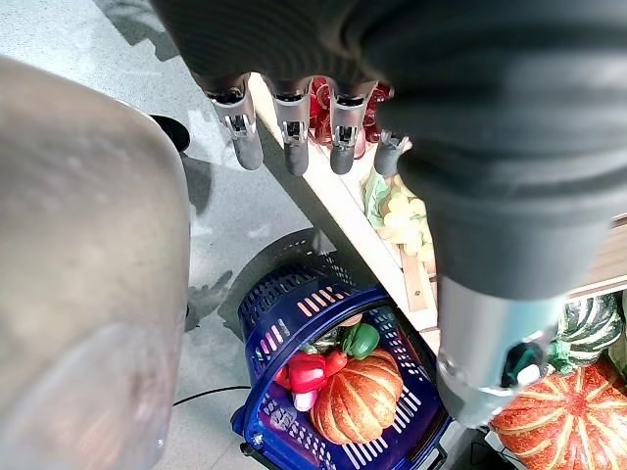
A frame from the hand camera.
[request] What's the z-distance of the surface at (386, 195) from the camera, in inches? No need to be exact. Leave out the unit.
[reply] 14
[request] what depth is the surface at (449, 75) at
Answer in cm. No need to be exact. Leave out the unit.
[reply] 5
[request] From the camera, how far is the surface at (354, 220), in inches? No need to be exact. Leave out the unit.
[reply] 12
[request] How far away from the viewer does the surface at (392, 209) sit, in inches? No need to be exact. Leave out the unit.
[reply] 14
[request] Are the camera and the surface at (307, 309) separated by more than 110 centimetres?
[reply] no
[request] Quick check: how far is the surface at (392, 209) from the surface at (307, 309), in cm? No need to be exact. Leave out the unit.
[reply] 23
